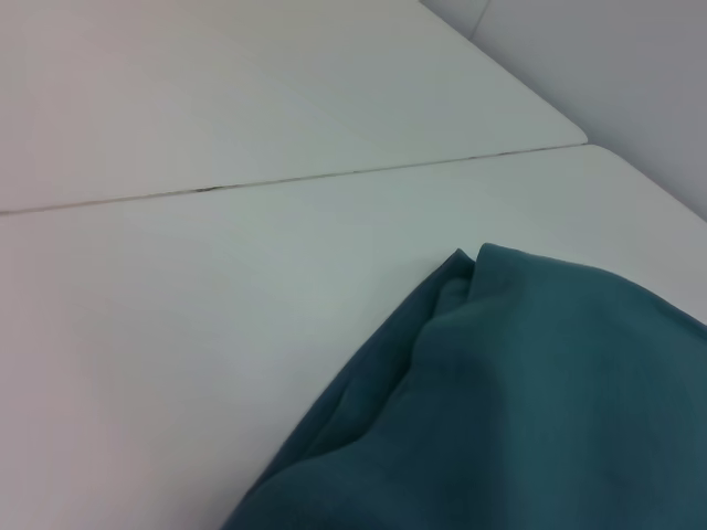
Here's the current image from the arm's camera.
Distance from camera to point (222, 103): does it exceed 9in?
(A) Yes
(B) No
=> A
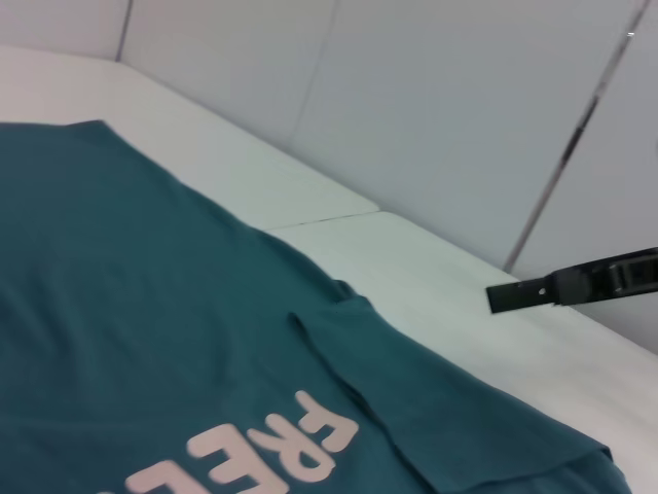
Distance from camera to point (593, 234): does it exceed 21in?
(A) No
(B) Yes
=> B
